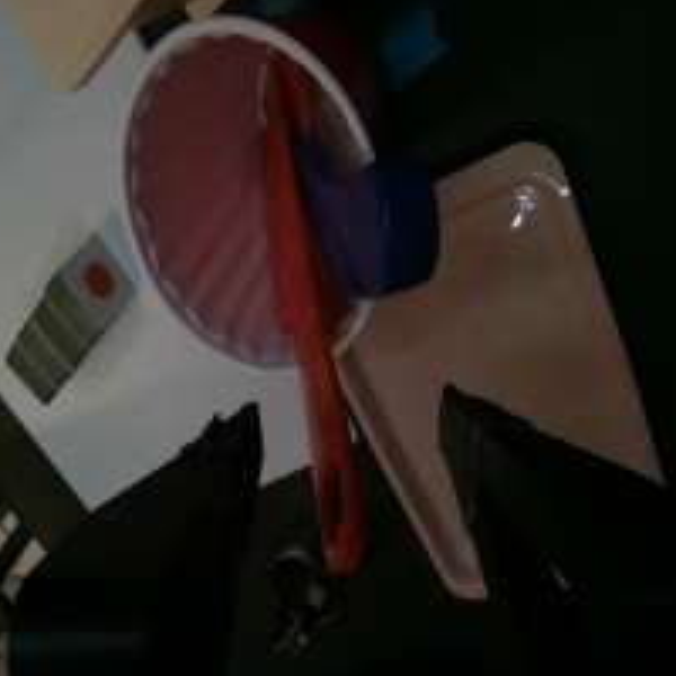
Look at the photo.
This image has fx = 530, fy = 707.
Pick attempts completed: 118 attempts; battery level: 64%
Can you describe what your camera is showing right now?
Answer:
The scene is dim, with two dark gripper fingers reaching in from the bottom. Between and beyond them are a red utensil with a hole in its handle, a round white-rimmed container, a dark blue object and a pinkish-tan tray. A white surface on the left holds a small greenish block-like item with a red-orange dot on one end.
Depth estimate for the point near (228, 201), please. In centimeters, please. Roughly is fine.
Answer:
24 centimeters
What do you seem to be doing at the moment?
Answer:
Handling the red utensil
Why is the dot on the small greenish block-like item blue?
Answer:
The dot on that item is actually red-orange, not blue.
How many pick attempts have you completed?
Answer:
I have completed 118 pick attempts.
